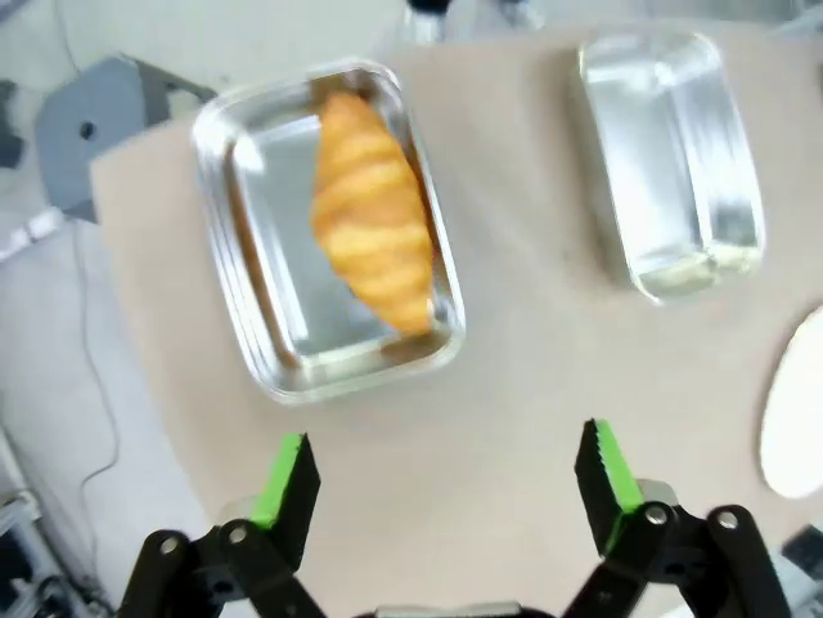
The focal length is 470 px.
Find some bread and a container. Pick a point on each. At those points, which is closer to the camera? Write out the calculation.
Bread: pixel (372, 213), depth: about 24.0 cm
Container: pixel (277, 246), depth: about 30.2 cm
Depths: 24.0 < 30.2
Closer to the camera: bread
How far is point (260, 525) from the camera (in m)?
0.102
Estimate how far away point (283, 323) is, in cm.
30.6
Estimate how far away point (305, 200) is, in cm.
29.9
